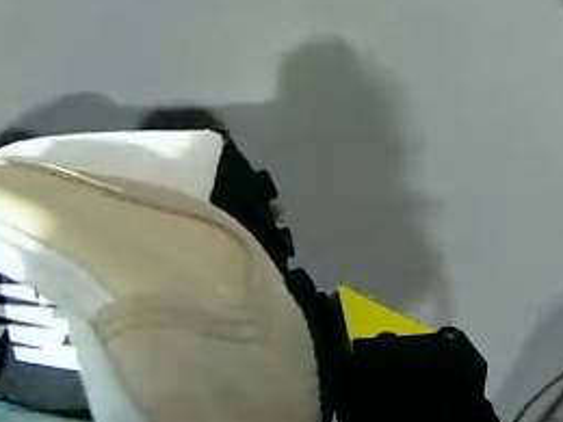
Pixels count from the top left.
### Determine the distance from the spot at 193,50 to the spot at 382,262.
1: 23.6 centimeters 2: 12.8 centimeters
1

### What is the Euclidean distance between the spot at 375,7 and the spot at 527,167?
1: 12.1 centimeters 2: 19.9 centimeters 3: 7.4 centimeters
2

### How much is the distance from the spot at 159,104 to the spot at 386,156?
1: 33.7 centimeters 2: 10.7 centimeters 3: 6.0 centimeters 4: 19.0 centimeters
4

### In this picture, how far from the camera is the spot at 375,7?
1: 33.8 centimeters 2: 107.9 centimeters 3: 60.4 centimeters
1

### depth of the spot at 295,146
1: 18.2 centimeters 2: 51.3 centimeters 3: 36.3 centimeters 4: 25.7 centimeters
3

### How far off is the spot at 193,50 from whoever took this picture?
1: 17.4 centimeters 2: 34.4 centimeters 3: 8.8 centimeters
2

